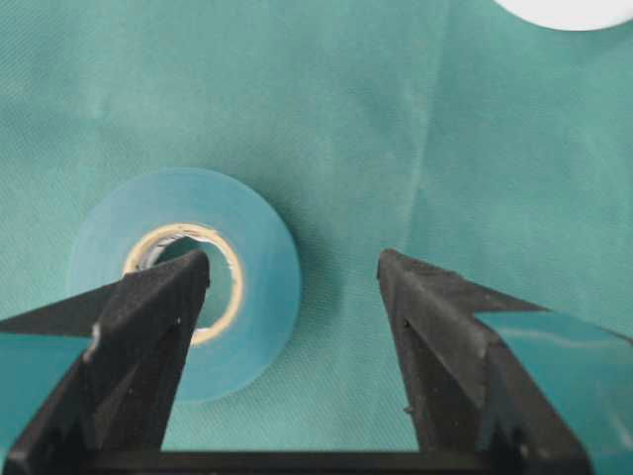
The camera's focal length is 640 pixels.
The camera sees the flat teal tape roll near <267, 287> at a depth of 7.6 inches.
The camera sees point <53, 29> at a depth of 8.7 inches.
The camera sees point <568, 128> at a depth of 8.2 inches.
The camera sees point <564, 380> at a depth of 3.2 inches.
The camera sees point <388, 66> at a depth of 8.4 inches.
